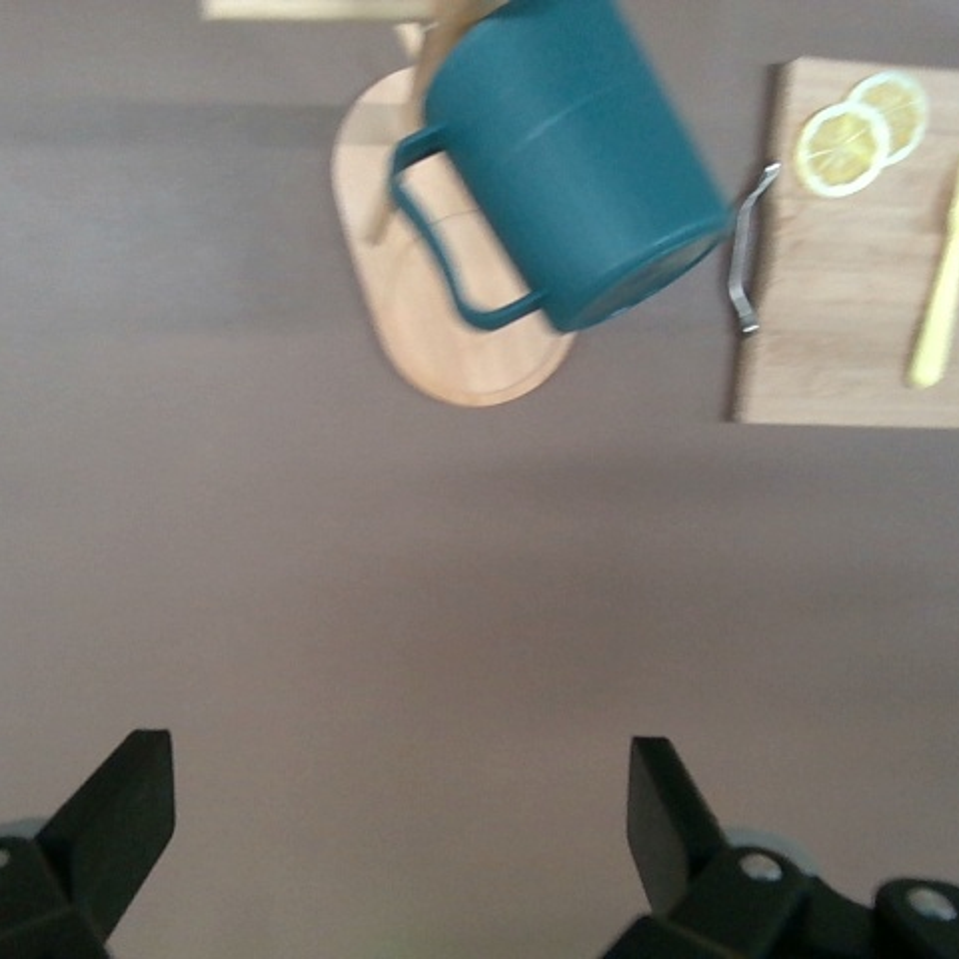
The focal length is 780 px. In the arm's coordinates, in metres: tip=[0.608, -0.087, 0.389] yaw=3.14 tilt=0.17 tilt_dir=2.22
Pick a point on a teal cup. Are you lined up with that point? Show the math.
Teal cup: at (550, 114)
Going straight down, the gripper lands at: (379, 455)
Gap right in the image ~ 0.058 m
Gap up in the image ~ 0.159 m
Image right, in the arm's axes = (cos(yaw), sin(yaw)) = (cos(3.14), sin(3.14)) = (-1.000, 0.002)
Image up, in the arm's axes = (-sin(yaw), cos(yaw)) = (-0.002, -1.000)
Move = gap right * image right + gap up * image up = 0.058 * (-1.000, 0.002) + 0.159 * (-0.002, -1.000) = (-0.058, -0.159) m
New position = tip + move = (0.608, -0.087) + (-0.058, -0.159) = (0.550, -0.246) m
Distance to move = sqrt((-0.058)**2 + (-0.159)**2) = 0.169 m
Lined up (within 0.02 m)? 0.169 >= 0.02, so no
